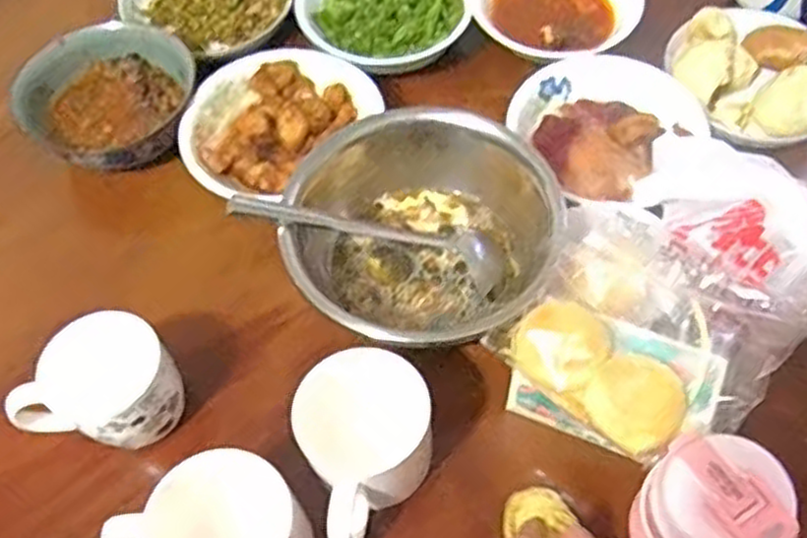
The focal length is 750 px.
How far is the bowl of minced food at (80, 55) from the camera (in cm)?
71.2
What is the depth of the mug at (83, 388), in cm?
54.6
